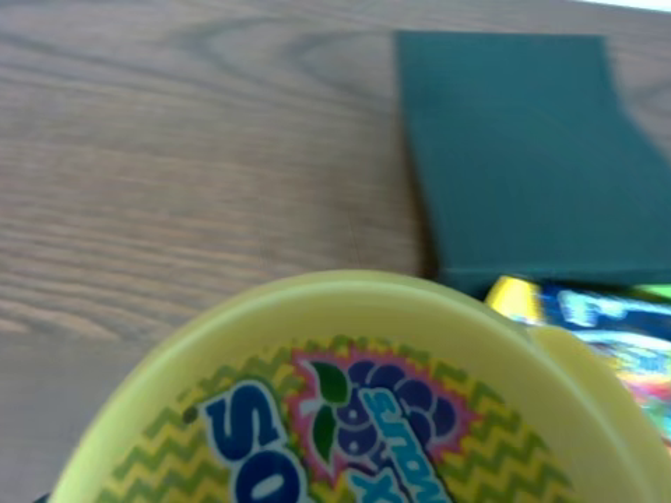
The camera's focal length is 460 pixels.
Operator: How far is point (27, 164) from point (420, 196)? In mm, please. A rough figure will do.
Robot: Around 299 millimetres
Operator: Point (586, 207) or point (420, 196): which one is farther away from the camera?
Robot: Point (420, 196)
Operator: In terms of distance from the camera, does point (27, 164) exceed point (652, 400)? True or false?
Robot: True
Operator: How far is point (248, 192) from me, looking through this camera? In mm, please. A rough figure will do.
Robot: Around 349 millimetres
